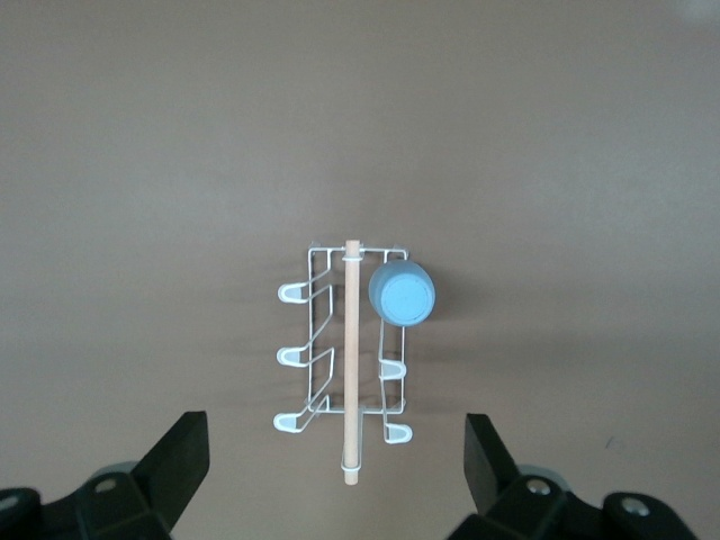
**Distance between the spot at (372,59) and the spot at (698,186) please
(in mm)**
About 466 mm

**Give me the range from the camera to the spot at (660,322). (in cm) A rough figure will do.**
About 60 cm

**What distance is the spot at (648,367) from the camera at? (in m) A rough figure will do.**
About 0.60 m

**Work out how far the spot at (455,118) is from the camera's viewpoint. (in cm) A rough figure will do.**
About 58 cm

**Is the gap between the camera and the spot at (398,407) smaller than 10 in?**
No

